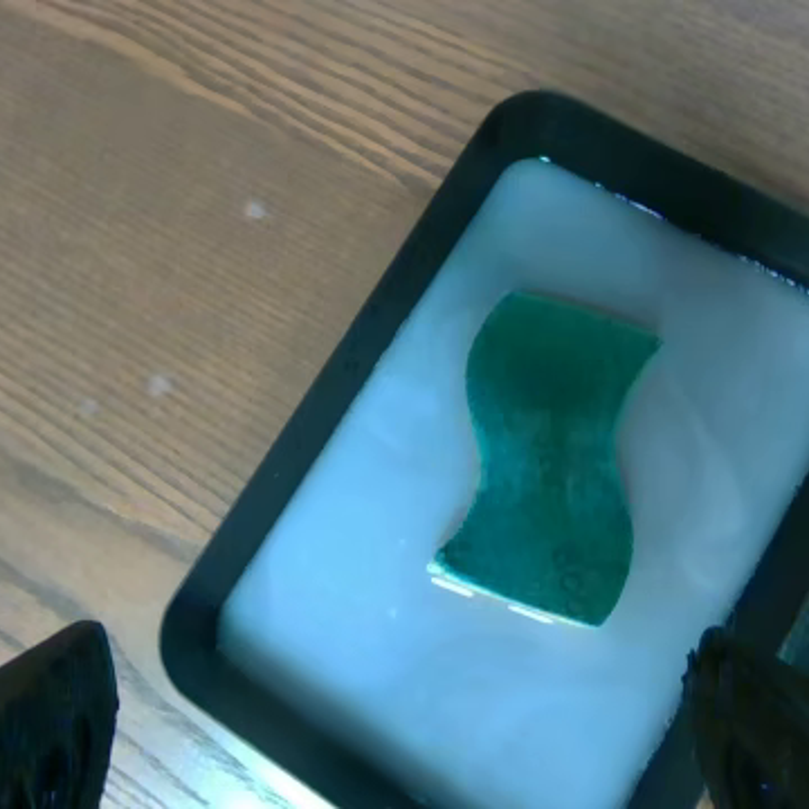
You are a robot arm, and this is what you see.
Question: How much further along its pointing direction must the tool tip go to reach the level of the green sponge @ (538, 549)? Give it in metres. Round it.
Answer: 0.14

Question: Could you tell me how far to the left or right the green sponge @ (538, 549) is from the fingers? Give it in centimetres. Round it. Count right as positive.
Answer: +5

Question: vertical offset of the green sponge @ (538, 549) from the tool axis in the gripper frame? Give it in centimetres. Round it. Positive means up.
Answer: -9

